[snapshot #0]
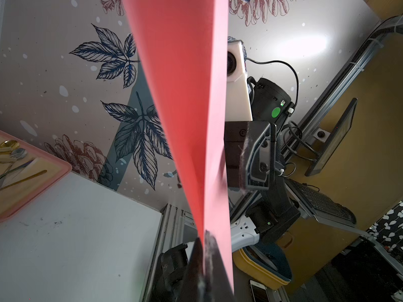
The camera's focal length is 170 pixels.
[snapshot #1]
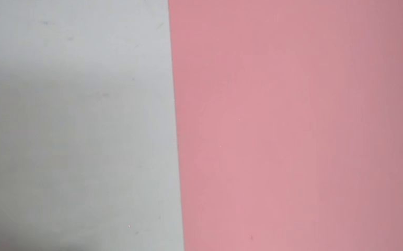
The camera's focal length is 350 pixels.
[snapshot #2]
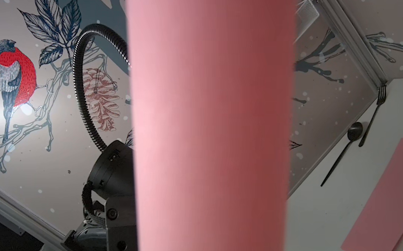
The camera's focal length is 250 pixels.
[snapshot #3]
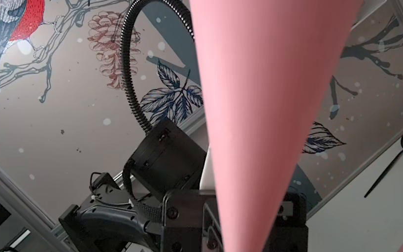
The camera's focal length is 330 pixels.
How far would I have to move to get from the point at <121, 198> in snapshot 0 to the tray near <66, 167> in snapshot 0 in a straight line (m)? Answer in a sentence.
As the crow flies, the point at <121, 198> in snapshot 0 to the tray near <66, 167> in snapshot 0 is 0.217 metres.

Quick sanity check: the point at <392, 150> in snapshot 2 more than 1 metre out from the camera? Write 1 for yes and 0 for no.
0

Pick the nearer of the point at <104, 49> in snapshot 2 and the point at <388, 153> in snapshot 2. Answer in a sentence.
Of the point at <104, 49> in snapshot 2 and the point at <388, 153> in snapshot 2, nearest the camera position is the point at <388, 153> in snapshot 2.

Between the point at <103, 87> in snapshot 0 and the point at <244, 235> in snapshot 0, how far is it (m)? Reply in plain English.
Straight-line distance, the point at <244, 235> in snapshot 0 to the point at <103, 87> in snapshot 0: 0.611 metres.

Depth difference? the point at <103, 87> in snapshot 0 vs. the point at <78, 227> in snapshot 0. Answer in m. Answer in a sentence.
The front-to-back separation from the point at <78, 227> in snapshot 0 back to the point at <103, 87> in snapshot 0 is 0.075 metres.

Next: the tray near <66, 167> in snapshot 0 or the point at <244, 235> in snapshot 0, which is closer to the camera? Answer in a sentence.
Between the point at <244, 235> in snapshot 0 and the tray near <66, 167> in snapshot 0, the nearer to the camera turns out to be the point at <244, 235> in snapshot 0.

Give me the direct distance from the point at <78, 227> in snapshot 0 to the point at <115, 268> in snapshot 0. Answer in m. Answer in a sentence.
Taking depth into account, the point at <78, 227> in snapshot 0 and the point at <115, 268> in snapshot 0 are 0.157 metres apart.

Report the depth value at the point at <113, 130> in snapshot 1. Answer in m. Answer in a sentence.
Judging by eye, the point at <113, 130> in snapshot 1 is 0.098 metres from the camera.

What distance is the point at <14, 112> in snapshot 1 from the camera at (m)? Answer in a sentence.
Along the camera's viewing axis, the point at <14, 112> in snapshot 1 is 0.080 metres out.

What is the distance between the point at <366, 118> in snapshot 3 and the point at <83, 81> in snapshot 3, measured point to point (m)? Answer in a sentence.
The distance from the point at <366, 118> in snapshot 3 to the point at <83, 81> in snapshot 3 is 0.739 metres.

